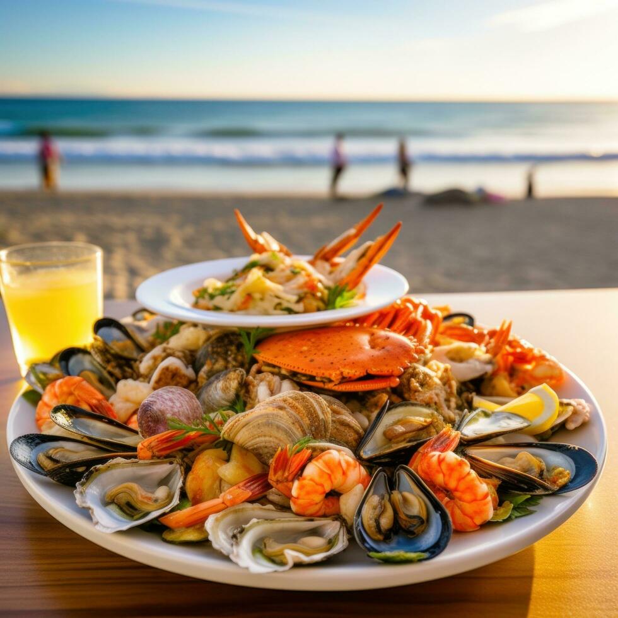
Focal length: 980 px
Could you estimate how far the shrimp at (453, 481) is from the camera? approximately 614 millimeters
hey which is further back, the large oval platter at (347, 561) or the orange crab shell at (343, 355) the orange crab shell
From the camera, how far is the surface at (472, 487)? approximately 610 millimeters
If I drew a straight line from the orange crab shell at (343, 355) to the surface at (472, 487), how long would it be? approximately 195 millimeters
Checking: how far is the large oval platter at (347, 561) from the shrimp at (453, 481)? approximately 85 millimeters
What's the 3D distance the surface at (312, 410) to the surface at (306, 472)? approximately 62 millimeters
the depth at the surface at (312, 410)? approximately 667 millimeters
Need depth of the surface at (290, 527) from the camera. approximately 606 millimeters
